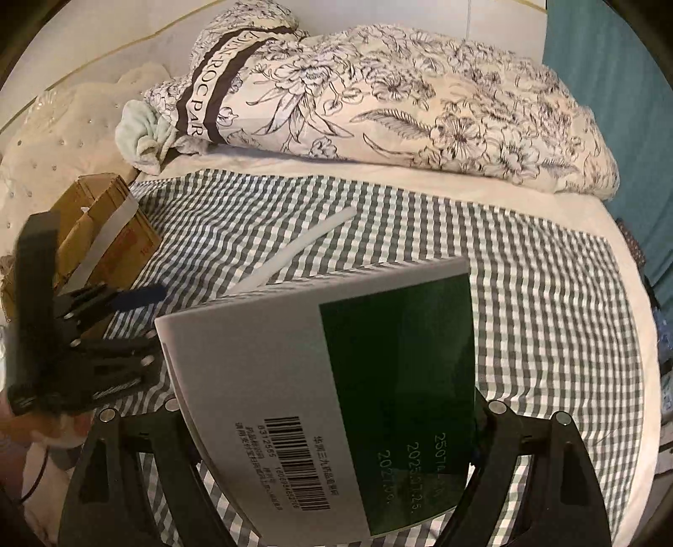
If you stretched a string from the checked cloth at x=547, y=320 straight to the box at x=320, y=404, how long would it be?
Approx. 310 millimetres
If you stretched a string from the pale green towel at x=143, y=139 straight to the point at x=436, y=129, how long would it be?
Approx. 697 millimetres
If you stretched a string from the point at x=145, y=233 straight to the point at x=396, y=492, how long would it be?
Approx. 435 millimetres
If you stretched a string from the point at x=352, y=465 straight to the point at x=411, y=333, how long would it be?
Approx. 44 millimetres
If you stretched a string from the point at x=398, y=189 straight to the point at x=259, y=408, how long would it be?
Approx. 383 millimetres
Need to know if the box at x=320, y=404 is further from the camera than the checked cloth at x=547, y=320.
No
